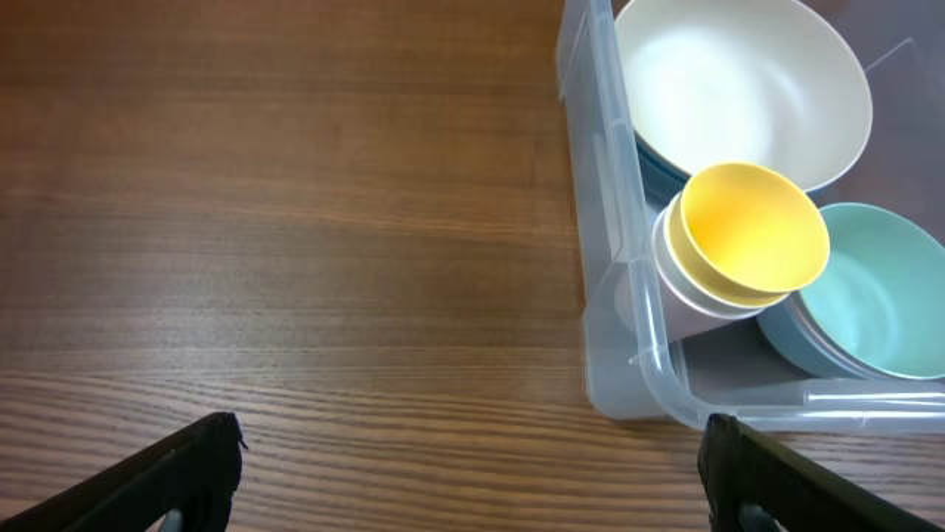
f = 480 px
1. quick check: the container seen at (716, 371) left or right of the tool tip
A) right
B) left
A
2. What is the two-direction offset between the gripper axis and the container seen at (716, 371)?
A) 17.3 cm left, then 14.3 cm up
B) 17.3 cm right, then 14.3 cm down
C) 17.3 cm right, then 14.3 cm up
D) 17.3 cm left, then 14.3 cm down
B
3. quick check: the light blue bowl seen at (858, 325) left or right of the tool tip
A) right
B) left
A
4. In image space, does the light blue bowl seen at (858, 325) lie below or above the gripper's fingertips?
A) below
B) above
B
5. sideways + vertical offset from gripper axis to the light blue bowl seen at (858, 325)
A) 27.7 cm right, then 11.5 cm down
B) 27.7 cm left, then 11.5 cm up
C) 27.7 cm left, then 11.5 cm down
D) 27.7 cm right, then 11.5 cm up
A
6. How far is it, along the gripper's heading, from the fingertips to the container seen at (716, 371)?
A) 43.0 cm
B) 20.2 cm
B
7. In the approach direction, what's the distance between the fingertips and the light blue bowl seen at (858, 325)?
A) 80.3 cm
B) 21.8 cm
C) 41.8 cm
B
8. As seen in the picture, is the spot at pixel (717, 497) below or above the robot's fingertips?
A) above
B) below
B
